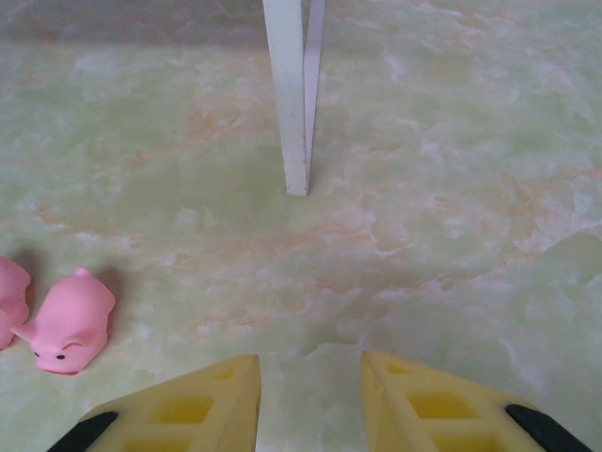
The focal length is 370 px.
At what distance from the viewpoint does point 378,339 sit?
18.6 cm

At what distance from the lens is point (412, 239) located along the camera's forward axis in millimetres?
209

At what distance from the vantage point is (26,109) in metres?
0.256

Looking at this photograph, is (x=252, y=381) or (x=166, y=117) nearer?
(x=252, y=381)

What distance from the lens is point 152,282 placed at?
0.201m

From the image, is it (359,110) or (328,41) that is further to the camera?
(328,41)

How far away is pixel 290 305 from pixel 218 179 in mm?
92

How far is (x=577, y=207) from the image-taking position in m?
0.217

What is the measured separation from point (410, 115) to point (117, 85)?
212 mm

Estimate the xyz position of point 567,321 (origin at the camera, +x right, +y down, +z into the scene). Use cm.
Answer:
(13.7, 4.9, 18.8)

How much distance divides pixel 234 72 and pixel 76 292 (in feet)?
0.601

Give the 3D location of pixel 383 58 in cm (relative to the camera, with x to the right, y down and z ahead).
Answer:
(6.0, -12.5, 27.3)

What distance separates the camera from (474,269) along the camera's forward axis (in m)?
0.201

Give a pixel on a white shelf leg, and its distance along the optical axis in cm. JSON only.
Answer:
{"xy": [293, 94], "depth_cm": 14.5}

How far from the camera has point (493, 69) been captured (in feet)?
0.877

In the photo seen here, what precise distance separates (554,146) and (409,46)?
0.126 m

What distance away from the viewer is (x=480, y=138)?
24.0 cm

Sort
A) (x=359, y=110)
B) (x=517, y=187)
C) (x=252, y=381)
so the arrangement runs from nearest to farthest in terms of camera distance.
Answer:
(x=252, y=381)
(x=517, y=187)
(x=359, y=110)
